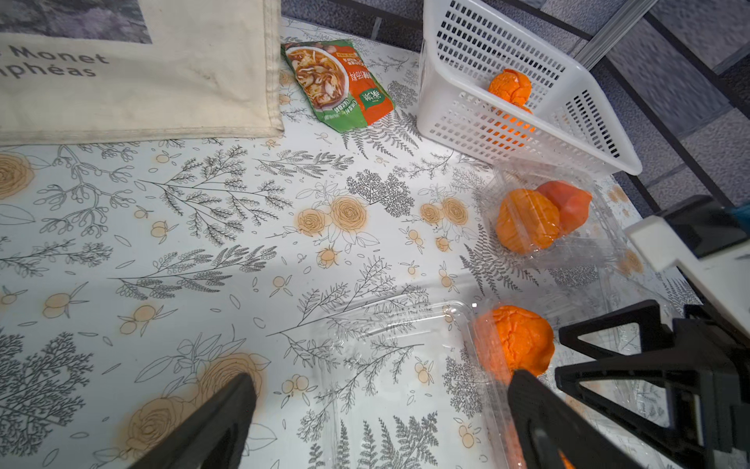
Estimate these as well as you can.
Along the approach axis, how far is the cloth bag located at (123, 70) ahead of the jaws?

173 millimeters

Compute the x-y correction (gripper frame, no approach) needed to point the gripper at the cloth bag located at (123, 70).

198 millimeters to the left, 101 millimeters up

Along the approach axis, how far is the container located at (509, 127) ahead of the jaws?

300 millimeters

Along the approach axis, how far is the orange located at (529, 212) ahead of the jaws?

220 millimeters

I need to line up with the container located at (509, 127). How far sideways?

169 millimeters to the right

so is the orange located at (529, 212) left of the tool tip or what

no

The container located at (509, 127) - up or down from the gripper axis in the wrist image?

up

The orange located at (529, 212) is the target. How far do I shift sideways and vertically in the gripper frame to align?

175 millimeters to the right, 30 millimeters down

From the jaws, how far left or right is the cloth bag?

198 millimeters to the left

